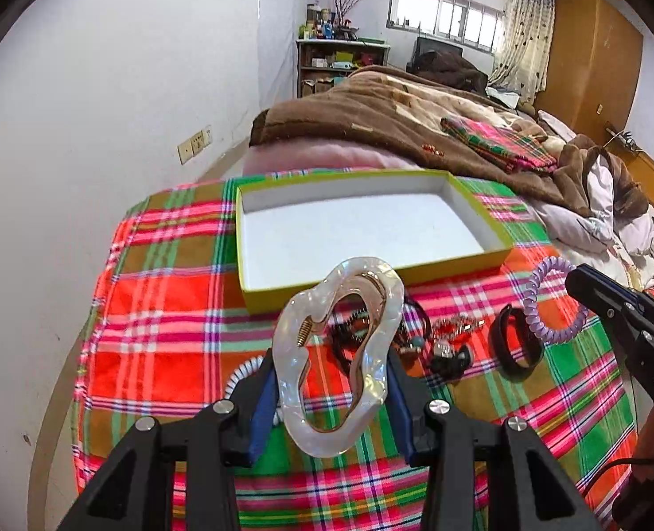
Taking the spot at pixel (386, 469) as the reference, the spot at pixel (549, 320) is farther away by 7.8 cm.
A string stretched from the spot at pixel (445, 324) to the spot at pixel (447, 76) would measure 228.3 cm.
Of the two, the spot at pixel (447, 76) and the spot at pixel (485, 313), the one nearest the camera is the spot at pixel (485, 313).
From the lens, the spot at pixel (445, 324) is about 21.4 cm away.
